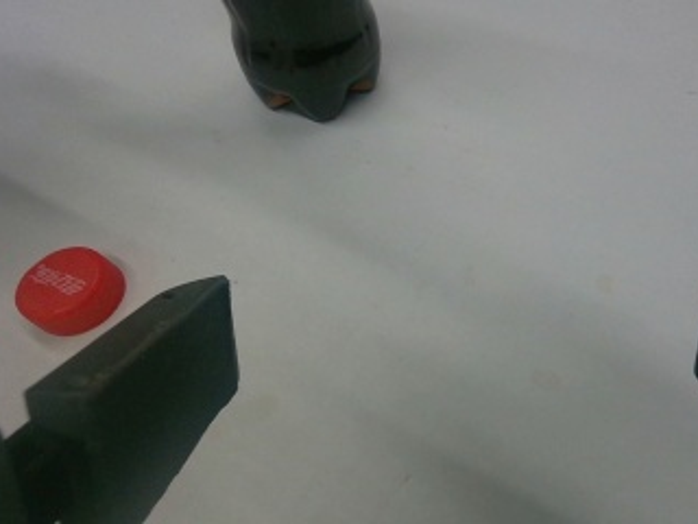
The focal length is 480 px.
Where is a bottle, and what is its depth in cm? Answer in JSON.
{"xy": [306, 40], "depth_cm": 18.4}
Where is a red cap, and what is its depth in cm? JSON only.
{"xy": [73, 287], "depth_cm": 15.9}
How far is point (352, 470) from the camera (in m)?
0.14
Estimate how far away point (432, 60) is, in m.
0.24
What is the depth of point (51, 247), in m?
0.18
